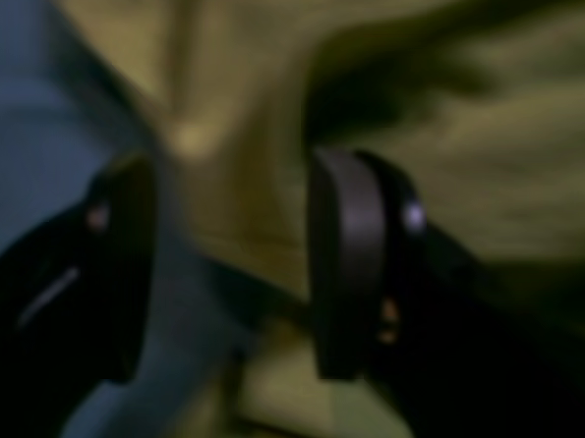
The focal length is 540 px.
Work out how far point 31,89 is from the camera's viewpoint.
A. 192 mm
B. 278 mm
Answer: A.
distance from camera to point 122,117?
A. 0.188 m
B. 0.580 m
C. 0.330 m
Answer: A.
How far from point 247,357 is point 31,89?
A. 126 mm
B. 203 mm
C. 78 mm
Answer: A.
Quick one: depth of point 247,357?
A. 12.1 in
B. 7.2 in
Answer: B.
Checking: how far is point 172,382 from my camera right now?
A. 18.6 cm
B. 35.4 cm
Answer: A.
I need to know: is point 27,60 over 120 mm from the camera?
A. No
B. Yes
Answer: B.
